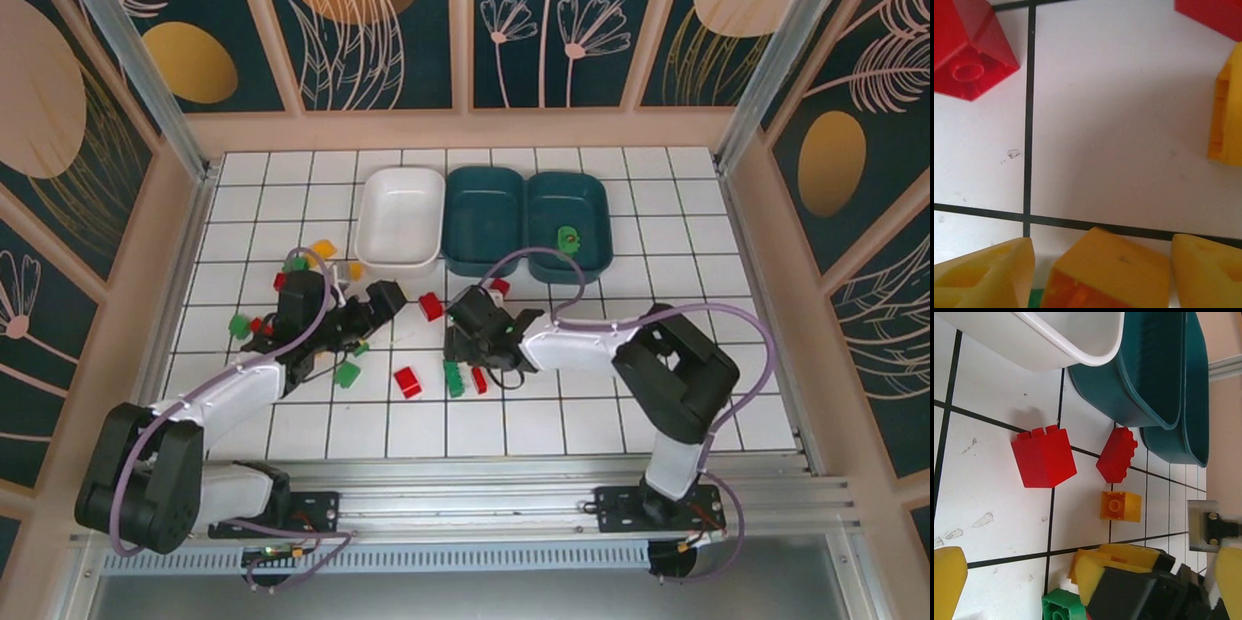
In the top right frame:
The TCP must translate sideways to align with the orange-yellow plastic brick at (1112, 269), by 0.3 cm to the right.
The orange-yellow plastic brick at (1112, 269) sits 7.5 cm from the camera.
